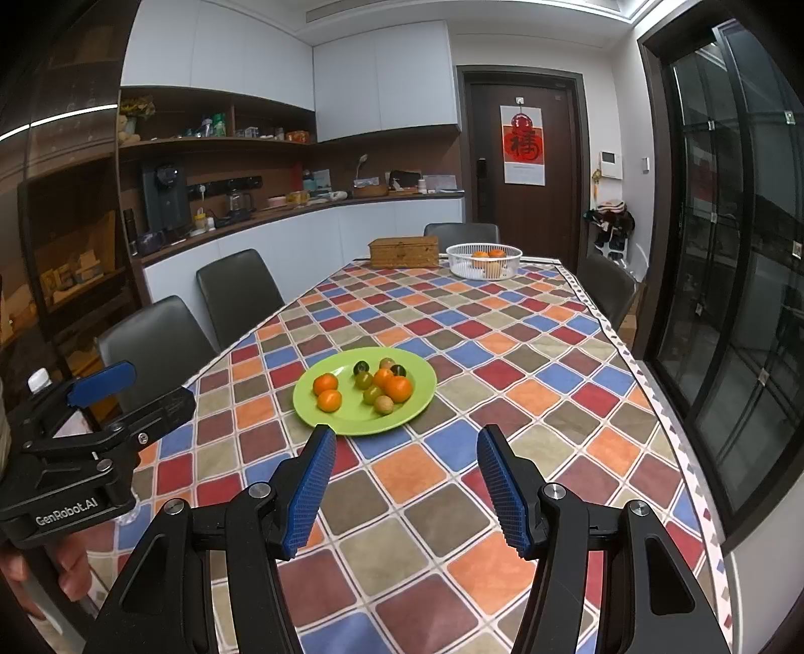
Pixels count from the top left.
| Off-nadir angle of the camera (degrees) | 65° |
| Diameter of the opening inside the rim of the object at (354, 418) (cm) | 19.4 cm |
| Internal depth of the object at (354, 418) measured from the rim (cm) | 1.5 cm |
